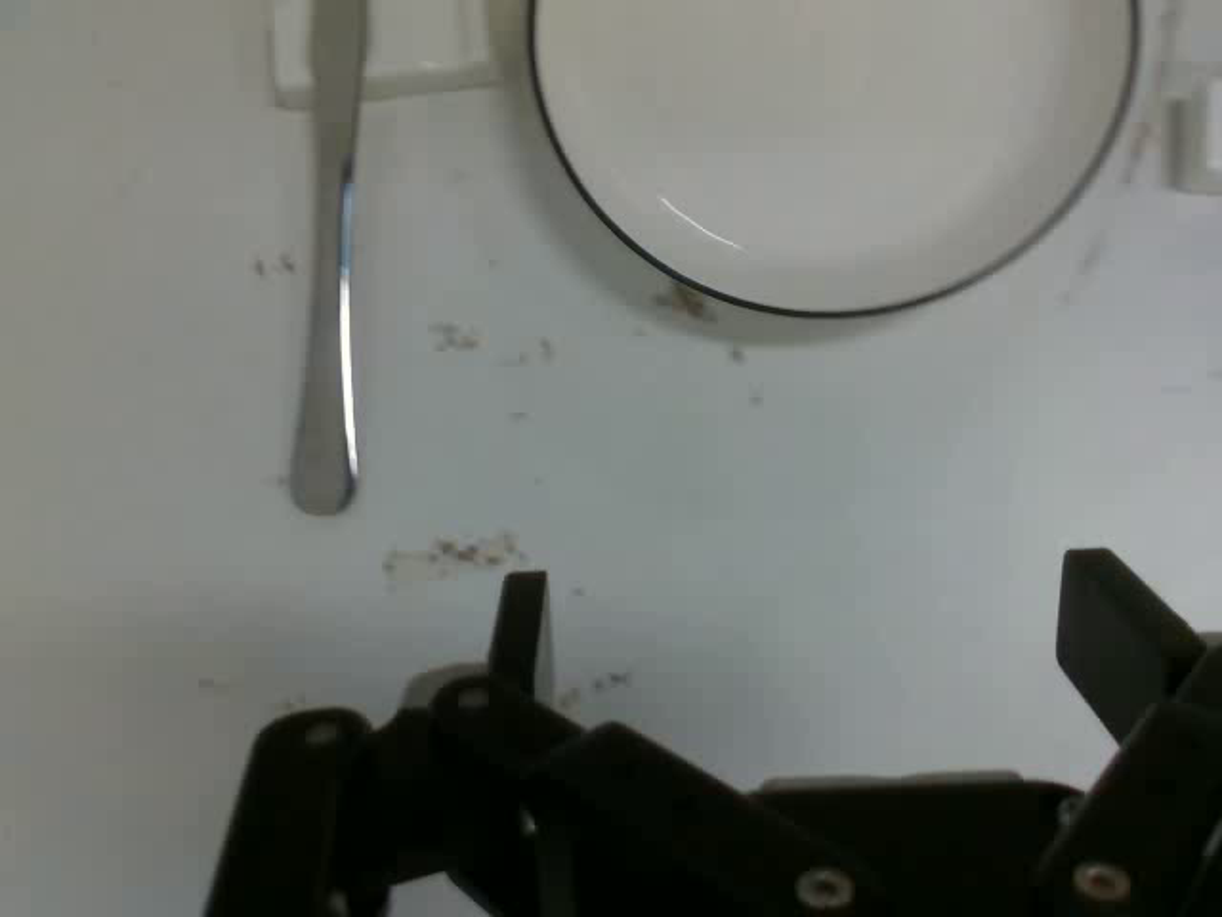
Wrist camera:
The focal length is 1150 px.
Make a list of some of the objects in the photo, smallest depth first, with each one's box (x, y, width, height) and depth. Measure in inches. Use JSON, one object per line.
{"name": "white plate", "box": [533, 0, 605, 315], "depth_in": 14.7}
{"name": "silver knife", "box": [290, 0, 79, 516], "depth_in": 14.8}

